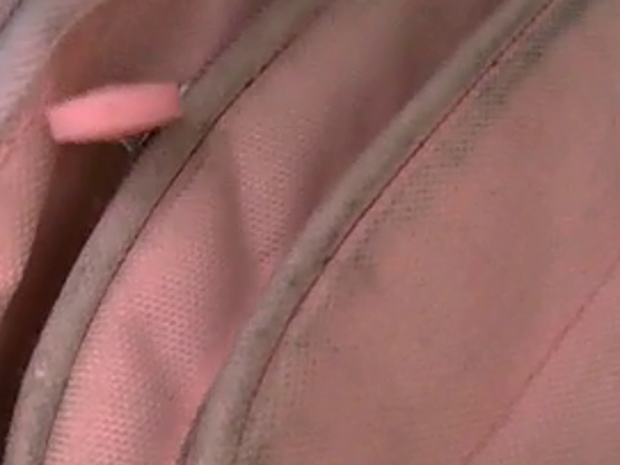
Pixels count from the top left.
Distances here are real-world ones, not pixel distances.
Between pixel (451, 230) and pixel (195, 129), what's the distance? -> 3.4 cm
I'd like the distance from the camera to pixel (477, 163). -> 11.9 cm
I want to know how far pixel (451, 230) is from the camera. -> 11.4 cm
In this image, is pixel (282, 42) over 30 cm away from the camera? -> No
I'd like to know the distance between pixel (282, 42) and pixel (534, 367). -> 5.4 cm
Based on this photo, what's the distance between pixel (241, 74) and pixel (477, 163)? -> 3.3 cm
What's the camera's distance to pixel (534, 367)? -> 11.6 cm
